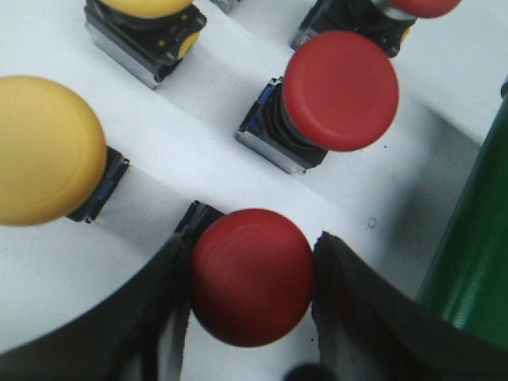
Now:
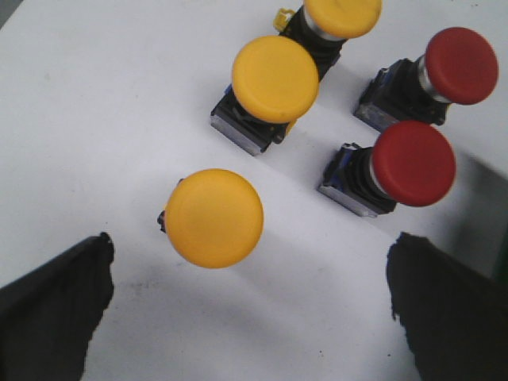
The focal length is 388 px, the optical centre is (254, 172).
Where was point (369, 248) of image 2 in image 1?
[298, 214]
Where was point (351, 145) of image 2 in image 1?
[277, 80]
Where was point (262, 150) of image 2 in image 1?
[157, 78]
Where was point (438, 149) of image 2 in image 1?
[376, 73]
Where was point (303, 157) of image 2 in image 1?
[221, 96]
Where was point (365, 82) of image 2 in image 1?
[307, 7]
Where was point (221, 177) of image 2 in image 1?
[34, 88]
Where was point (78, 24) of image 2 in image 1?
out of view
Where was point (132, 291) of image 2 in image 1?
out of view
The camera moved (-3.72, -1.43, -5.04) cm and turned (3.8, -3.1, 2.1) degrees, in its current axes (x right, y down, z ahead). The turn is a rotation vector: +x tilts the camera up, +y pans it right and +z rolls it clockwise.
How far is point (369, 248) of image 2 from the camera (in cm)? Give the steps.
Same point in image 1: (298, 214)
Lens distortion: small
Without the rotation = (298, 214) rotated by (-3.8, 3.1, -2.1) degrees = (322, 239)
Shift in x = 322 - 369 = -47 px
Pixels from centre = 322 - 254 = 68 px
Depth = (focal length × move right - pixels from centre × move ahead) / shift = (388 × (-3.72) - 68 × (-5.04)) / (-47) = (-1443.36 - (-342.72)) / (-47) = -1100.64 / (-47) = 23.4 cm
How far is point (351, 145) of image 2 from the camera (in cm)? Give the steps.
Same point in image 1: (277, 80)
Lens distortion: small
Without the rotation = (277, 80) rotated by (-3.8, 3.1, -2.1) degrees = (295, 105)
Shift in x = 295 - 351 = -56 px
Pixels from centre = 295 - 254 = 41 px
Depth = (focal length × move right - pixels from centre × move ahead) / shift = (388 × (-3.72) - 41 × (-5.04)) / (-56) = (-1443.36 - (-206.64)) / (-56) = -1236.72 / (-56) = 22.1 cm
